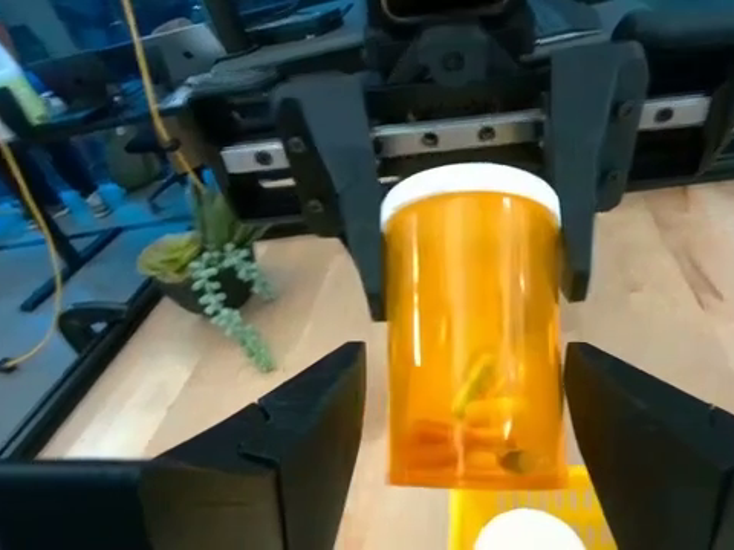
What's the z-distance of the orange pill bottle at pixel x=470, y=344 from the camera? The depth is 0.10 m.
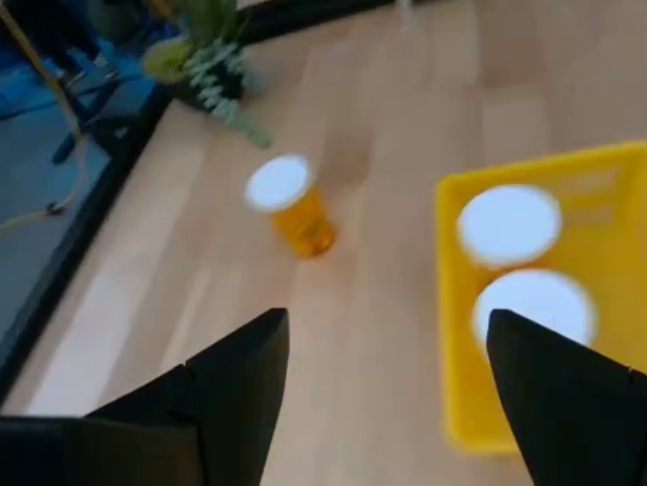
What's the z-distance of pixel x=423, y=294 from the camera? The depth is 0.29 m.
